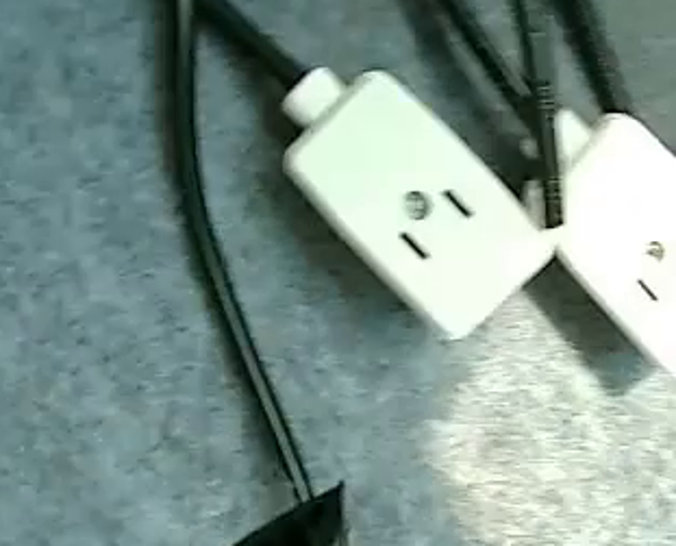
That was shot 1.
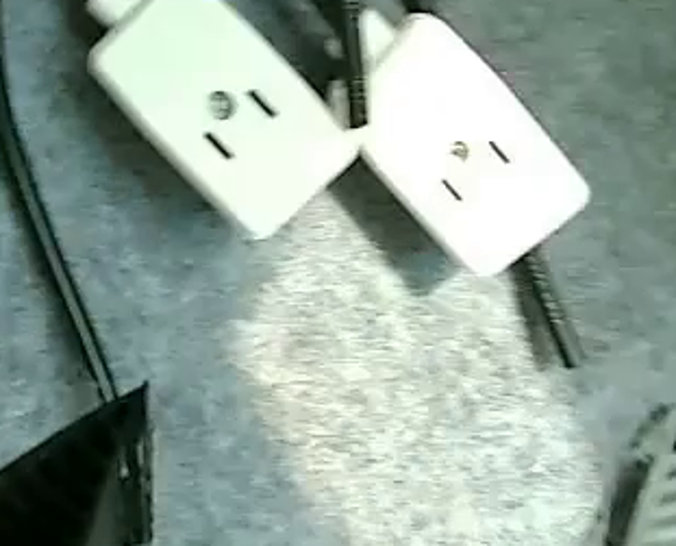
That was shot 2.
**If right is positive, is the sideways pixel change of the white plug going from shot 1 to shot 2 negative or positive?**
Negative

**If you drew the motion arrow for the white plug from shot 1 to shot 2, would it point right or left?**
Left

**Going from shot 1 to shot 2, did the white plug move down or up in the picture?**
Up

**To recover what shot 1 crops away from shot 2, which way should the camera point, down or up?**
Down

